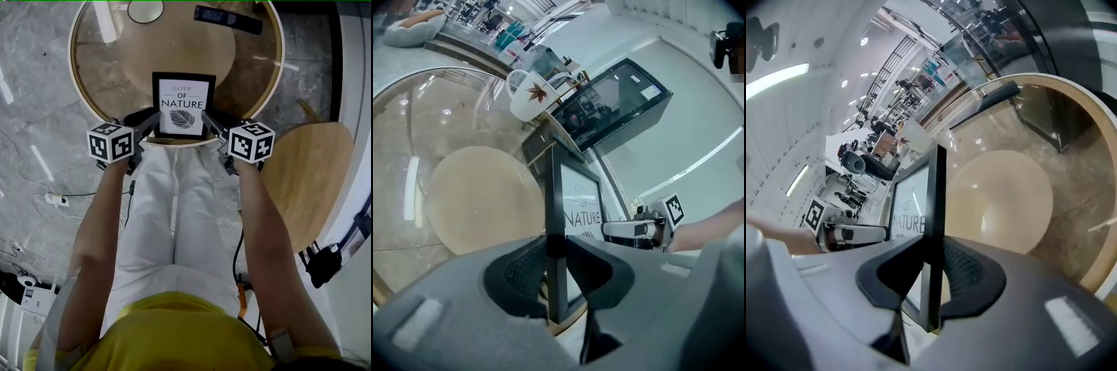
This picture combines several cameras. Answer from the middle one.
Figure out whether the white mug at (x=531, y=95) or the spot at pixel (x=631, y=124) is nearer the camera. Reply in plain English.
The white mug at (x=531, y=95), it seems.
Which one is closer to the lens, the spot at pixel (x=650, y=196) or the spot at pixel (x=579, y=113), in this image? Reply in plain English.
Closer: the spot at pixel (x=579, y=113)
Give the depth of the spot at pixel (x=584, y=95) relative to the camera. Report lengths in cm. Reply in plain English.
Around 56.1 cm.
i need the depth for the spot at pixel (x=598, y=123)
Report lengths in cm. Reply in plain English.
54.3 cm from the camera.
